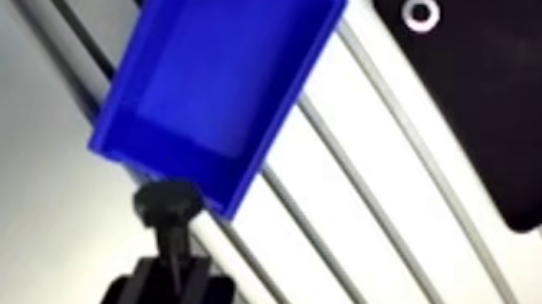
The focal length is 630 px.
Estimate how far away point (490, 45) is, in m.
0.391
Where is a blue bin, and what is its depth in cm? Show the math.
Location: (240, 17)
Edge pixels: (134, 30), (290, 108)
Apparent size = √((290 - 134)² + (108 - 30)²) = 174 px
Real size ≈ 10.1 cm
Distance = focal length × real size / apparent size = 630 × 10.1 / 174 = 36.6 cm
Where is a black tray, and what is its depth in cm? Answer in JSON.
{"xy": [519, 40], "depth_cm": 38.7}
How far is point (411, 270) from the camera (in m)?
0.471
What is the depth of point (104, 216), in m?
0.456
